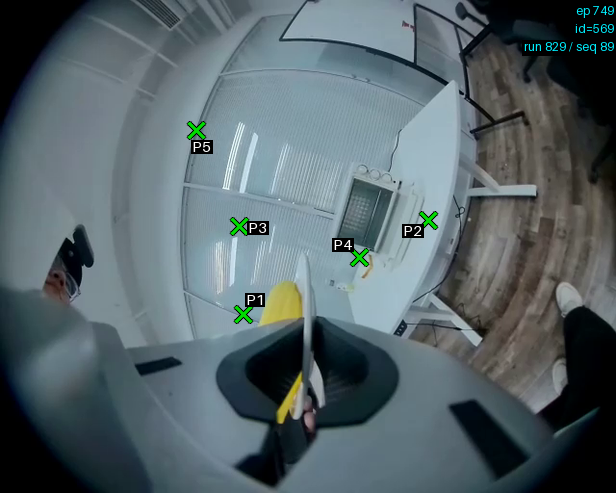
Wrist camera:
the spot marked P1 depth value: 125.9 centimetres
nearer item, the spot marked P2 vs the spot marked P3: the spot marked P2
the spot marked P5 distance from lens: 88.9 centimetres
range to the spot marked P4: 103.4 centimetres
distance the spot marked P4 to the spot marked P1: 117.2 centimetres
